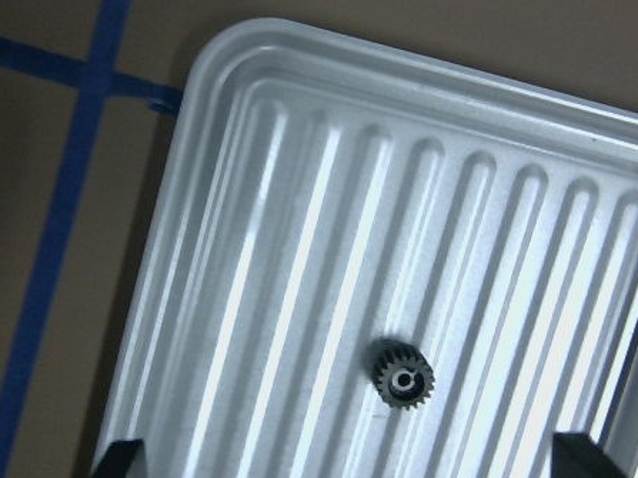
Up or down from the gripper's aim in the wrist cam: how far to the tray near x=364, y=191?
Answer:
5.6 cm up.
In this wrist-cam shot, is the small black gear near x=401, y=373 on the left or the right side of the fingers?
Answer:
Right.
Is it a move to the right to line the TCP up with the tray near x=364, y=191? (yes/no)
Answer:
yes
how far forward along the gripper's axis is the small black gear near x=401, y=373 relative to the finger tips
Answer:
The small black gear near x=401, y=373: 8.4 cm.
